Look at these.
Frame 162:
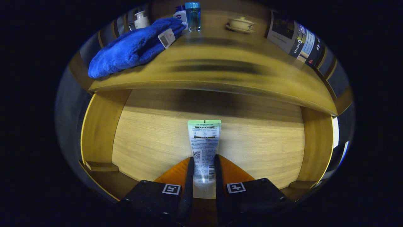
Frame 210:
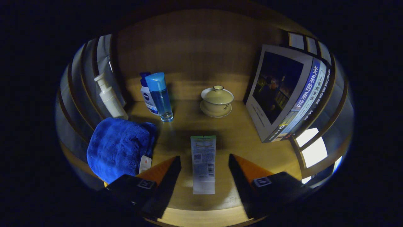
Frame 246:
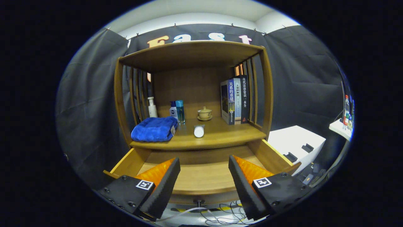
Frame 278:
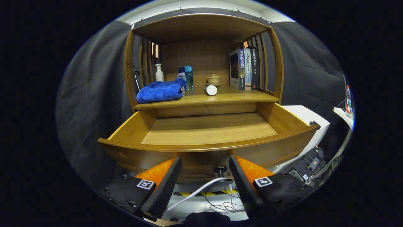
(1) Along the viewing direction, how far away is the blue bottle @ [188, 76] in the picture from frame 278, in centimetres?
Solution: around 51.3 centimetres
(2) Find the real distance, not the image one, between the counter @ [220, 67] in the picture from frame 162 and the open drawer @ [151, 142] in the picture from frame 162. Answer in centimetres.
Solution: around 20.4 centimetres
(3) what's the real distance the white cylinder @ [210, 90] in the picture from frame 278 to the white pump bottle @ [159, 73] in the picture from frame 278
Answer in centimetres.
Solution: around 33.3 centimetres
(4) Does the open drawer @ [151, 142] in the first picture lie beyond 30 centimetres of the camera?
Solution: no
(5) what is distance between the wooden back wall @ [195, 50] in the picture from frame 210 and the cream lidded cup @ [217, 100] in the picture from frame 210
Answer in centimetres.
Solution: around 16.7 centimetres
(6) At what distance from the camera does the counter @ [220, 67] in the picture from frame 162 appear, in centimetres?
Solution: around 9.0 centimetres
